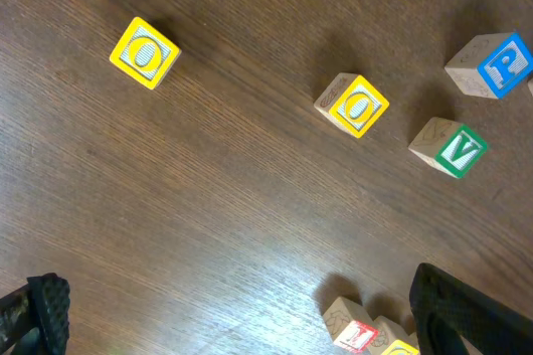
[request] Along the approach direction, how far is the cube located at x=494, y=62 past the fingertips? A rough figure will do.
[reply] about 6 in
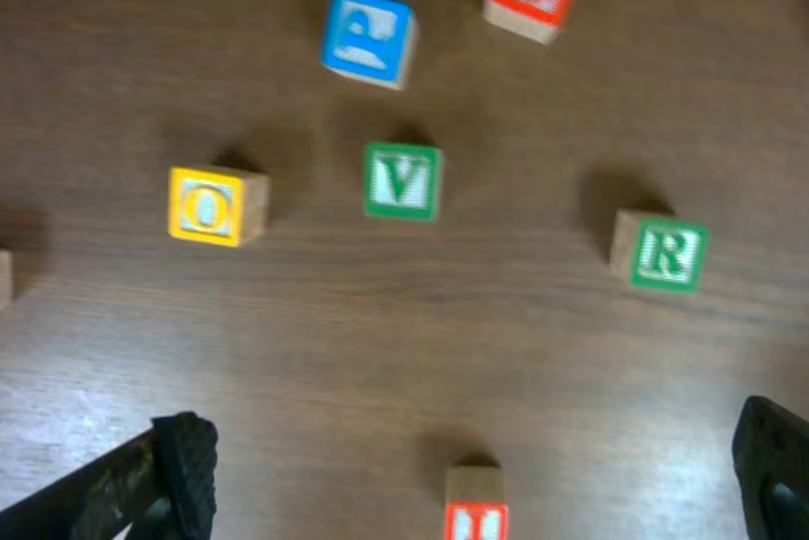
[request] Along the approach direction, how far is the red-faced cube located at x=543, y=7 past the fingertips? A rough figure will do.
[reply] about 6 in
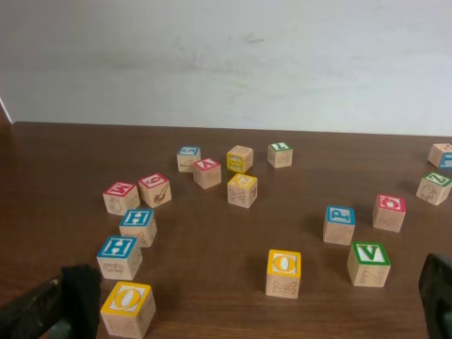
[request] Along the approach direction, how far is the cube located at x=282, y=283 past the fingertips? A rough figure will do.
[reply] about 5 in
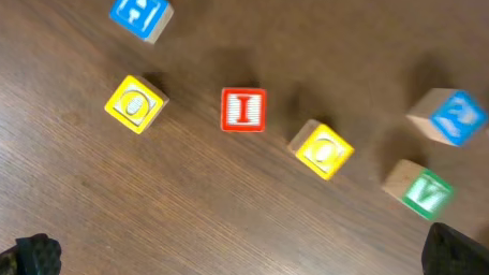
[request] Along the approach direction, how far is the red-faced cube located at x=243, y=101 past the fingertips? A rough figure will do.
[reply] about 6 in
